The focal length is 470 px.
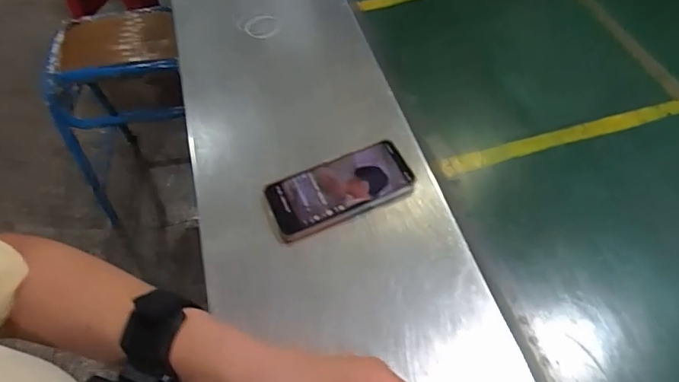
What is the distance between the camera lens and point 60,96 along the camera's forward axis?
1038 millimetres

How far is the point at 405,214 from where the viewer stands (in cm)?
50.0

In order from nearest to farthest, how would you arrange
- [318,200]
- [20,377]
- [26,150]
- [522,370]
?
[20,377] < [522,370] < [318,200] < [26,150]

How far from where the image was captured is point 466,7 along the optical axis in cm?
78.0

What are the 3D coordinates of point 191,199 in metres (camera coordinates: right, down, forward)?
(-0.421, 0.025, 1.346)

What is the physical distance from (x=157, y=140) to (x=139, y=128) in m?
0.061

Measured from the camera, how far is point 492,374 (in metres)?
0.422

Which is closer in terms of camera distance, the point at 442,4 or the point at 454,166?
the point at 454,166

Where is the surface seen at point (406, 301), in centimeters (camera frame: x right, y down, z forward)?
(6.8, 11.2, 48.0)

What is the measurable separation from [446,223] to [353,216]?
99 millimetres

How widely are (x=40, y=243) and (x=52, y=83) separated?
79.4 centimetres

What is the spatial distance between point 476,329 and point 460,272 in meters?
0.057

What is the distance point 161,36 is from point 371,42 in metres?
0.540

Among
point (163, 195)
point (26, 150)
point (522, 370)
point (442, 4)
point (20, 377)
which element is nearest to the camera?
point (20, 377)

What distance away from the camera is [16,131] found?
1.577 metres

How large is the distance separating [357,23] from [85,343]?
64.2 centimetres

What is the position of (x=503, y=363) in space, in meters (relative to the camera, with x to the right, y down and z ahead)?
(0.147, 0.155, 0.425)

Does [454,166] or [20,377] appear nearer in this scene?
[20,377]

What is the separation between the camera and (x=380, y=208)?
0.512 meters

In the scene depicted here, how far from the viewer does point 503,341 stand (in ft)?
1.424

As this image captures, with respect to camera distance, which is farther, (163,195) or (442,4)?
(163,195)

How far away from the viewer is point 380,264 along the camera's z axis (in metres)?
0.496

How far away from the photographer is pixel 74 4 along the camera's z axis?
1.623 m
